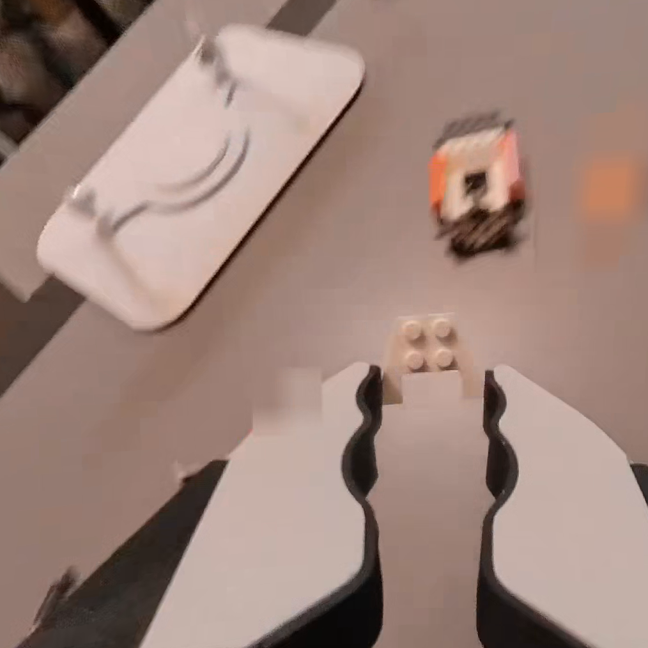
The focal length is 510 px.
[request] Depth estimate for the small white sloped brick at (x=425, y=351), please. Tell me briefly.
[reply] 139 millimeters, roughly.
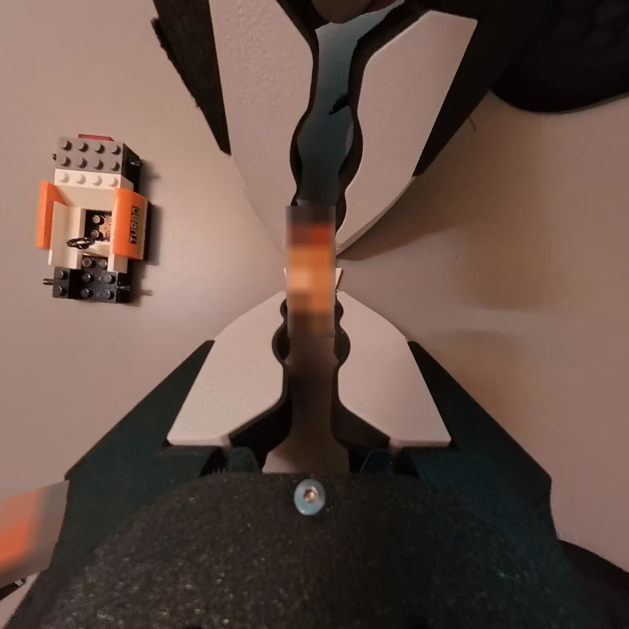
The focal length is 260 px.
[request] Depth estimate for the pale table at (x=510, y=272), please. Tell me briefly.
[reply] 148 millimeters, roughly.
